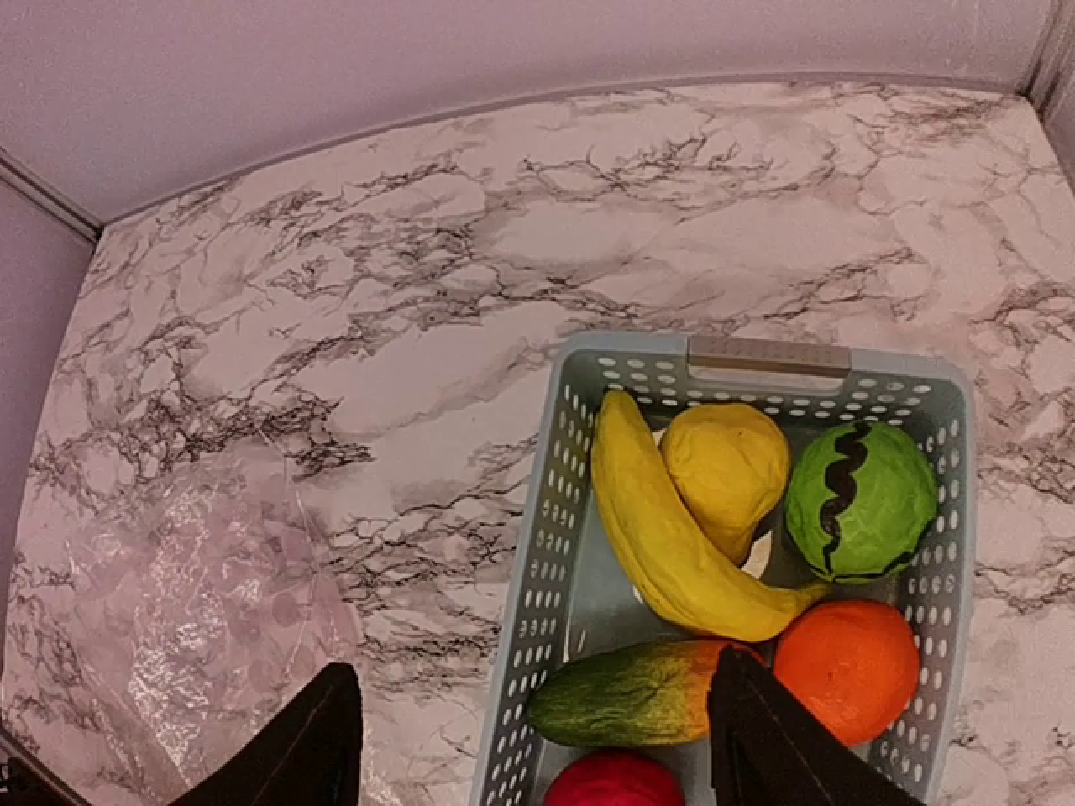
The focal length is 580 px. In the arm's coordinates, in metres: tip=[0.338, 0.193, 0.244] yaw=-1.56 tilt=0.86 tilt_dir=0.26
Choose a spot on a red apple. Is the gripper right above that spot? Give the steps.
Red apple: at (613, 783)
Where the gripper would land: (644, 635)
Gap right in the picture ~ -0.011 m
Gap up in the picture ~ -0.071 m
Picture right, in the arm's axes = (cos(yaw), sin(yaw)) = (cos(-1.56), sin(-1.56)) = (0.011, -1.000)
Picture up, in the arm's axes = (-sin(yaw), cos(yaw)) = (1.000, 0.011)
Move = gap right * picture right + gap up * picture up = -0.011 * (0.011, -1.000) + (-0.071) * (1.000, 0.011) = (-0.071, 0.010) m
Goal = tip + move = (0.338, 0.193) + (-0.071, 0.010) = (0.267, 0.203) m
Distance to move = sqrt((-0.071)**2 + 0.010**2) = 0.072 m
Lined up (within 0.02 m)? 0.072 >= 0.02, so no
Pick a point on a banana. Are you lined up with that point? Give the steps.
Banana: at (664, 538)
Where the gripper would land: (644, 635)
Gap right in the picture ~ 0.017 m
Gap up in the picture ~ 0.047 m
Picture right, in the arm's axes = (cos(yaw), sin(yaw)) = (cos(-1.56), sin(-1.56)) = (0.011, -1.000)
Picture up, in the arm's axes = (-sin(yaw), cos(yaw)) = (1.000, 0.011)
Move = gap right * picture right + gap up * picture up = 0.017 * (0.011, -1.000) + 0.047 * (1.000, 0.011) = (0.047, -0.016) m
Goal = tip + move = (0.338, 0.193) + (0.047, -0.016) = (0.385, 0.177) m
Distance to move = sqrt(0.047**2 + (-0.016)**2) = 0.050 m
Lined up (within 0.02 m)? 0.050 >= 0.02, so no
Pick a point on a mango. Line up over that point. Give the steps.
Mango: at (630, 696)
Where the gripper would land: (644, 635)
Gap right in the picture ~ -0.002 m
Gap up in the picture ~ -0.027 m
Picture right, in the arm's axes = (cos(yaw), sin(yaw)) = (cos(-1.56), sin(-1.56)) = (0.011, -1.000)
Picture up, in the arm's axes = (-sin(yaw), cos(yaw)) = (1.000, 0.011)
Move = gap right * picture right + gap up * picture up = -0.002 * (0.011, -1.000) + (-0.027) * (1.000, 0.011) = (-0.027, 0.002) m
Goal = tip + move = (0.338, 0.193) + (-0.027, 0.002) = (0.311, 0.195) m
Distance to move = sqrt((-0.027)**2 + 0.002**2) = 0.027 m
Lined up before moving (within 0.02 m)? 0.027 >= 0.02, so no
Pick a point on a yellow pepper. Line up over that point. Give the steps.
Yellow pepper: at (726, 469)
Where the gripper would land: (644, 635)
Gap right in the picture ~ 0.049 m
Gap up in the picture ~ 0.076 m
Picture right, in the arm's axes = (cos(yaw), sin(yaw)) = (cos(-1.56), sin(-1.56)) = (0.011, -1.000)
Picture up, in the arm's axes = (-sin(yaw), cos(yaw)) = (1.000, 0.011)
Move = gap right * picture right + gap up * picture up = 0.049 * (0.011, -1.000) + 0.076 * (1.000, 0.011) = (0.077, -0.048) m
Goal = tip + move = (0.338, 0.193) + (0.077, -0.048) = (0.415, 0.145) m
Distance to move = sqrt(0.077**2 + (-0.048)**2) = 0.091 m
Lined up before moving (within 0.02 m)? 0.091 >= 0.02, so no
